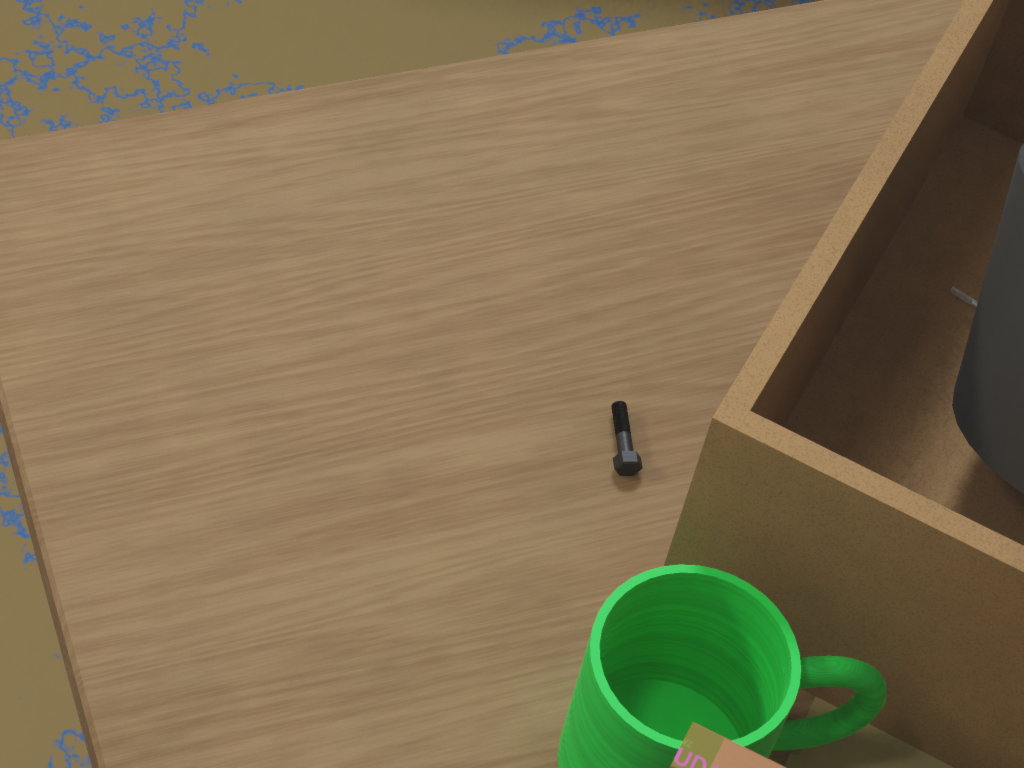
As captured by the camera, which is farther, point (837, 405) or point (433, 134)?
point (433, 134)

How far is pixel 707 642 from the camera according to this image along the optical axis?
2.552 feet

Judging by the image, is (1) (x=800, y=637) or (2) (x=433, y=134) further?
(2) (x=433, y=134)

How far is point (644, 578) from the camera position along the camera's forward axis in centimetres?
74.3

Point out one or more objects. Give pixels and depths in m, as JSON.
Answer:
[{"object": "mug", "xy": [701, 674], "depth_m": 0.794}]

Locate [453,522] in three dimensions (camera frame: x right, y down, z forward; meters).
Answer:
(-0.021, 0.050, 0.839)

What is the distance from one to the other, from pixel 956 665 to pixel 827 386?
0.16 m

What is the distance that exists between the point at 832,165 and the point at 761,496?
0.26 meters

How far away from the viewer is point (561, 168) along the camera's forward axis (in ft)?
3.10

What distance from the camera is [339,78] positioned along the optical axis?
7.168 feet

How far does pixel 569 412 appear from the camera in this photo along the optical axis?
87.4 centimetres

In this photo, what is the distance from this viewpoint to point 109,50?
2171mm

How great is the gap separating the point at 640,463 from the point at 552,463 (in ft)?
0.11

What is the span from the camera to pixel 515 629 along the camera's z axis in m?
0.81

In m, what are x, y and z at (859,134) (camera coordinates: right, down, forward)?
(0.147, -0.106, 0.978)

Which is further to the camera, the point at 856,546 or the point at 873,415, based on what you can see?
the point at 873,415

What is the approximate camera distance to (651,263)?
92.2 cm

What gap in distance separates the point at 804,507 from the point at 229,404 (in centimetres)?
23.4
